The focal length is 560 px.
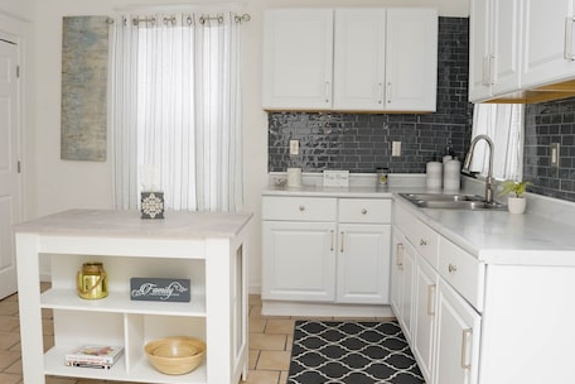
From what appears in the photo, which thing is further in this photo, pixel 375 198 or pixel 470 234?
pixel 375 198

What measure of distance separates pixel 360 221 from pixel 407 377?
3.96ft

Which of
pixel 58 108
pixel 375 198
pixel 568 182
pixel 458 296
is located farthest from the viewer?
pixel 58 108

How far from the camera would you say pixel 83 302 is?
8.28 feet

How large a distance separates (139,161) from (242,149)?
88 cm

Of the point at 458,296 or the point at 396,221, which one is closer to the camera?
the point at 458,296

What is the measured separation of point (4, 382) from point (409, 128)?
10.9ft

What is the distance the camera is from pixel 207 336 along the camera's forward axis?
8.02 feet

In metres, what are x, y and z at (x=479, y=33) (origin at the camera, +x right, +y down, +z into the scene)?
(1.02, -0.85, 3.07)

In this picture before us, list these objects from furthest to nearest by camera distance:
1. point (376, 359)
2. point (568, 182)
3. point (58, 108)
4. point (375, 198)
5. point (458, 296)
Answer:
1. point (58, 108)
2. point (375, 198)
3. point (376, 359)
4. point (568, 182)
5. point (458, 296)

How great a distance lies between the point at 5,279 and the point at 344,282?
266cm

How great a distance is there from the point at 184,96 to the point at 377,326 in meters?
2.34

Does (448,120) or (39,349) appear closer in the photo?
(39,349)

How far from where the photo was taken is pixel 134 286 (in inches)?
101

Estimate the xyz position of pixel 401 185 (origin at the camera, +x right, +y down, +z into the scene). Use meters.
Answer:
(0.90, -0.06, 4.53)

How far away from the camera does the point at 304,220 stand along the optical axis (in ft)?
13.2

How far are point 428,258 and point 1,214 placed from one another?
10.7 ft

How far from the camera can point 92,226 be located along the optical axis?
98.3 inches

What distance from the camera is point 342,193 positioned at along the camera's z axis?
3.99 m

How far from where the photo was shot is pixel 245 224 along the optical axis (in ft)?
9.00

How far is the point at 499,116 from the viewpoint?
3.70 metres

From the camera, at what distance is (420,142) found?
4.52m

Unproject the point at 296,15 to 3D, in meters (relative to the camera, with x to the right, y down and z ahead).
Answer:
(0.07, -1.29, 4.12)
